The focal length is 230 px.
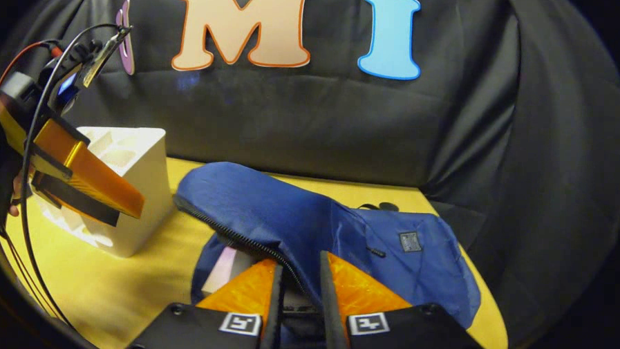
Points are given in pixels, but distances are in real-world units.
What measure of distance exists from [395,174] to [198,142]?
23.94 inches

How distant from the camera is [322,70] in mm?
492

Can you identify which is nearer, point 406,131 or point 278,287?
point 278,287

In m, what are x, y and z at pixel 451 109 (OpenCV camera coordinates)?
(0.404, -0.201, 0.509)

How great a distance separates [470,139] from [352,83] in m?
0.411

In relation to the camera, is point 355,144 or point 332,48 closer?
point 332,48

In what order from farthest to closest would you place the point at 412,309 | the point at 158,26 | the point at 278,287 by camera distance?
the point at 158,26, the point at 278,287, the point at 412,309

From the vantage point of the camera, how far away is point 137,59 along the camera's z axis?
1.467ft

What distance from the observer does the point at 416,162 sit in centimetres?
60.1

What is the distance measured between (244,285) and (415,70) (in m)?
0.609

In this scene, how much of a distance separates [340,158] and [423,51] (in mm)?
416

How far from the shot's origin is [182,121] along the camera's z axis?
579 mm

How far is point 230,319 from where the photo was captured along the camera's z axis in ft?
0.216

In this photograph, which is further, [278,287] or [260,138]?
[260,138]

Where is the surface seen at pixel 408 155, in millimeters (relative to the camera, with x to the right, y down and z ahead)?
(286, -58, 592)

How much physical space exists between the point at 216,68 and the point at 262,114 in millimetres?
200

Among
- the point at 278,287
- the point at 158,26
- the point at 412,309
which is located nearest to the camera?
the point at 412,309

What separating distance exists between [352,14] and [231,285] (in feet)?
2.044

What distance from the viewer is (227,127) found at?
585 millimetres

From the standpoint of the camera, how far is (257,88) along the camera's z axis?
1.716 feet

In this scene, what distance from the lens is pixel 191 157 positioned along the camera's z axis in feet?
2.125

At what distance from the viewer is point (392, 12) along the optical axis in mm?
393

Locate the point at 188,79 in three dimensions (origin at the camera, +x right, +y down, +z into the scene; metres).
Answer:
(-0.347, -0.300, 0.506)
